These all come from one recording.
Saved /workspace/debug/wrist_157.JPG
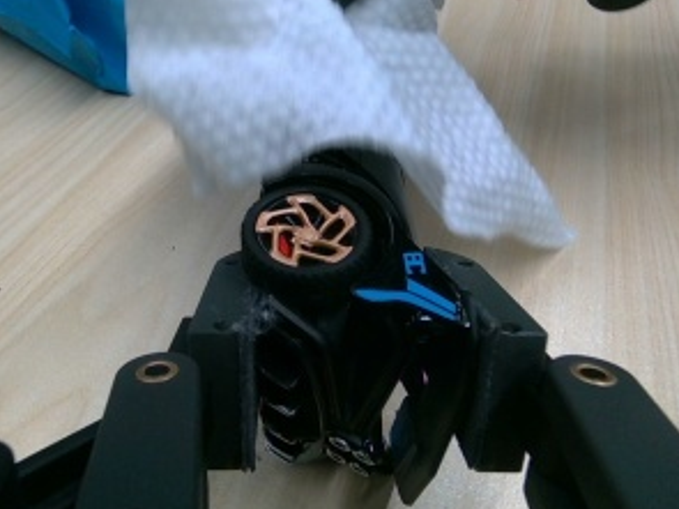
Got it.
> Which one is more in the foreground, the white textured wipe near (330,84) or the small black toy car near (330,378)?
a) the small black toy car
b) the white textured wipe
a)
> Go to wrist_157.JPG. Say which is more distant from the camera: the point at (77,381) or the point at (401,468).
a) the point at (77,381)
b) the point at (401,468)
a)
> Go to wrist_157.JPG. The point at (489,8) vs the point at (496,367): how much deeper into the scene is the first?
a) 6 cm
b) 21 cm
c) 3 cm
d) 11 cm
b)
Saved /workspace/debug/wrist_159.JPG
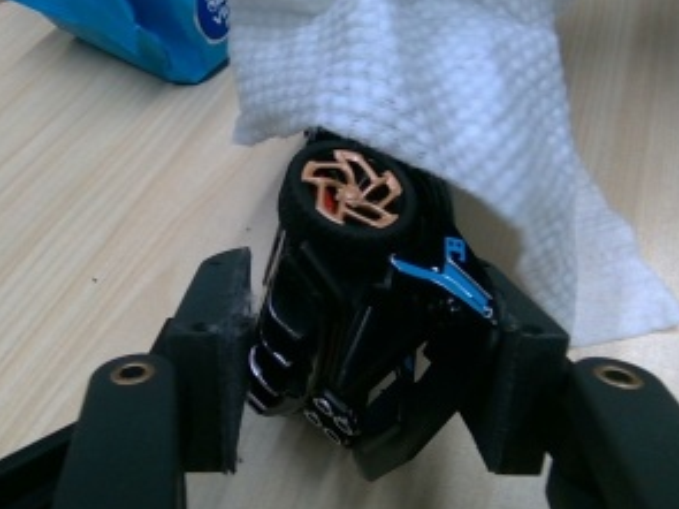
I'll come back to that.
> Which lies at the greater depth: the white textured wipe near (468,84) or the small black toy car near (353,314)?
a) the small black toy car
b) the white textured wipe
b)
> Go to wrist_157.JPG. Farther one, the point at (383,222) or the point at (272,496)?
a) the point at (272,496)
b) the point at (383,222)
a)
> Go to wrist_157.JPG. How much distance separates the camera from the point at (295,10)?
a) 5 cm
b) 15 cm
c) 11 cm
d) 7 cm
c)
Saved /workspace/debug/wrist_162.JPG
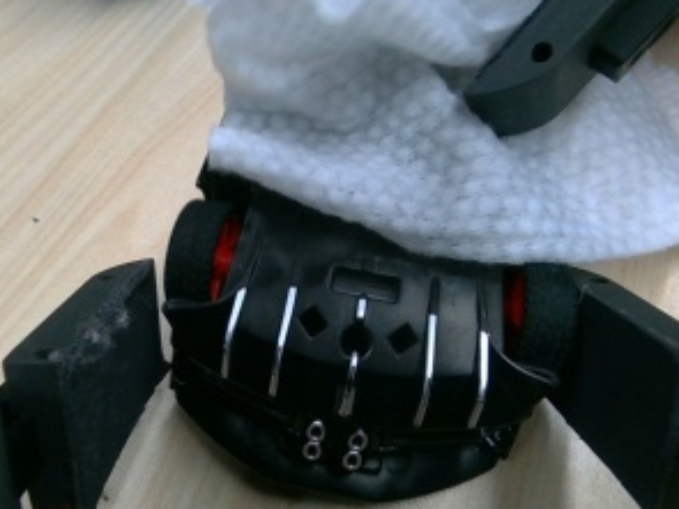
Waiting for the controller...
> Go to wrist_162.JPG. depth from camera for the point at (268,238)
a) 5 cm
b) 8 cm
b)
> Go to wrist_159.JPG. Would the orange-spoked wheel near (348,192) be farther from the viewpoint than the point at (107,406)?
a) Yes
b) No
a)
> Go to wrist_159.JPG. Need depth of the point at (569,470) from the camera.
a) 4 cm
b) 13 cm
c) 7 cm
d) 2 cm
c)
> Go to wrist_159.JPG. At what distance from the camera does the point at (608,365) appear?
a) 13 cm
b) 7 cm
b)
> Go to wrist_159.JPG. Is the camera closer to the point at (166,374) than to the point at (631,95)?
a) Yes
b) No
a)
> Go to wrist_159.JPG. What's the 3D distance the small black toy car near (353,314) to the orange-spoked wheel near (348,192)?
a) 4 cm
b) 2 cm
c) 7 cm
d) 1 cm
b)
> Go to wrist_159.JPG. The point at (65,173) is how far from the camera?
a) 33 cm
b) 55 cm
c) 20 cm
c)
